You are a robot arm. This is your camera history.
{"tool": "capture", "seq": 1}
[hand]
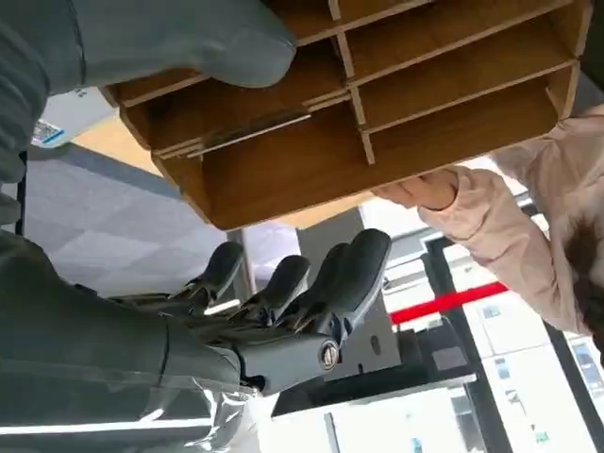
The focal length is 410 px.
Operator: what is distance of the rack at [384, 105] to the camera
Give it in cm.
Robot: Depth: 20.8 cm.
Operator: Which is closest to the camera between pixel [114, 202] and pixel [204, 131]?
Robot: Pixel [204, 131] sits closer.
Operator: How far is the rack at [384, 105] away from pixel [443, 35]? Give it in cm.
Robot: roughly 4.1 cm
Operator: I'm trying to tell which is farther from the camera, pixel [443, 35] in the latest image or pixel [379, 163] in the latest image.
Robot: Pixel [379, 163] in the latest image, I'd say.
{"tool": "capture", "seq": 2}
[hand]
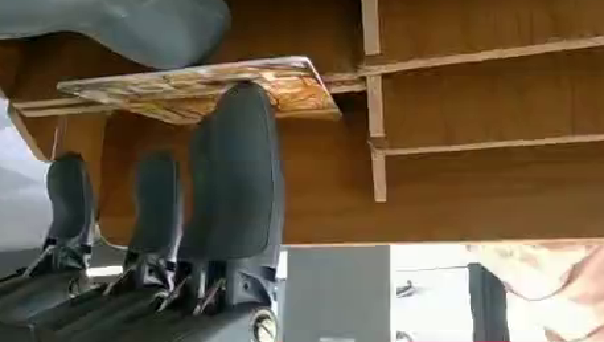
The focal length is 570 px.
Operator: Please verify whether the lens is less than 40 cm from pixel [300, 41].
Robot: Yes
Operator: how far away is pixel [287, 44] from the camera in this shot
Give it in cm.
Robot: 15.5 cm from the camera.
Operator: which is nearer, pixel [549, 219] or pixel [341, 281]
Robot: It's pixel [549, 219].
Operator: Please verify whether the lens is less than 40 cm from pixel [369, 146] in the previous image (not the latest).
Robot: Yes
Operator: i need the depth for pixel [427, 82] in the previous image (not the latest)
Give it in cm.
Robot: Pixel [427, 82] in the previous image (not the latest) sits about 20.6 cm away.
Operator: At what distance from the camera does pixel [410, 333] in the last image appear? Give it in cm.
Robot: Estimated at 335.6 cm.
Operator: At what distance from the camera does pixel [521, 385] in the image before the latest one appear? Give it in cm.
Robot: It's about 297.1 cm away.
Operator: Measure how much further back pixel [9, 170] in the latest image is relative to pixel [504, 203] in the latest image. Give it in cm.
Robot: Pixel [9, 170] in the latest image sits 224.7 cm further back.
